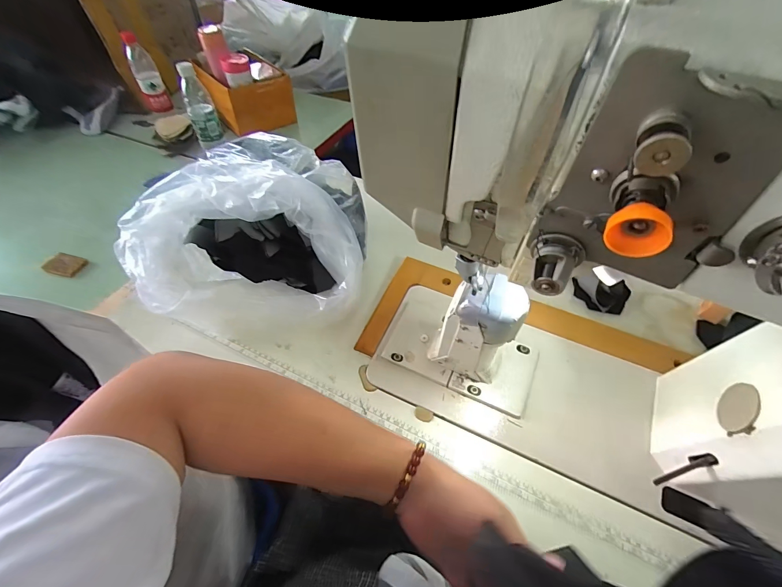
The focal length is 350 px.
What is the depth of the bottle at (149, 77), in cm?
98.2
